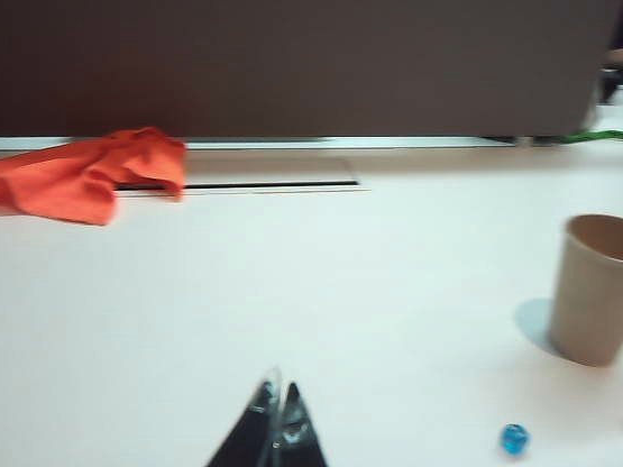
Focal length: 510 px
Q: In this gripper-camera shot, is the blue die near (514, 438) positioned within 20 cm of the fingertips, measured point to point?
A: nope
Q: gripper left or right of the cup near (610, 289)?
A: left
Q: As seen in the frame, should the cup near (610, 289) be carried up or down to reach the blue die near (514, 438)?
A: down
